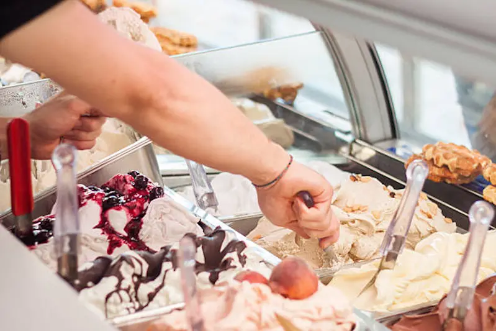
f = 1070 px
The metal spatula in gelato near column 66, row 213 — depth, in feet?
3.7
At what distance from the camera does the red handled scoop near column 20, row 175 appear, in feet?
4.0
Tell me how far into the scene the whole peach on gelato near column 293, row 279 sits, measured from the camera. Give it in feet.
3.8
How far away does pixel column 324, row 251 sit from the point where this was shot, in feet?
5.3
